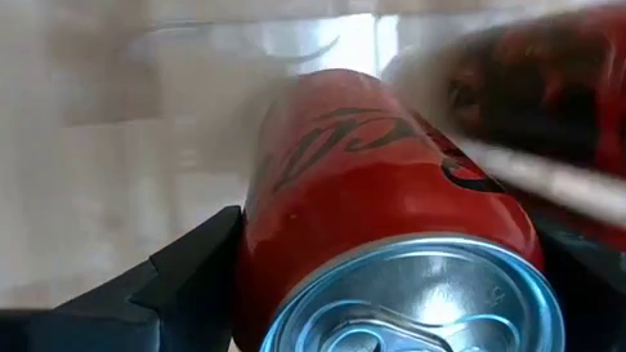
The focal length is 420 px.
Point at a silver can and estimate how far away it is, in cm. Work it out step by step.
Position in the image: (429, 310)
Endpoints: (281, 308), (559, 308)
Size in the image = 559 − 281 = 278 px
True size ≈ 4.9 cm
Distance from the camera = focal length × true size / size in the image = 420 × 4.9 / 278 = 7.4 cm
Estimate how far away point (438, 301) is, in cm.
7.9
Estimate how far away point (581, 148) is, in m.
0.144
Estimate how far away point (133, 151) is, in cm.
20.1
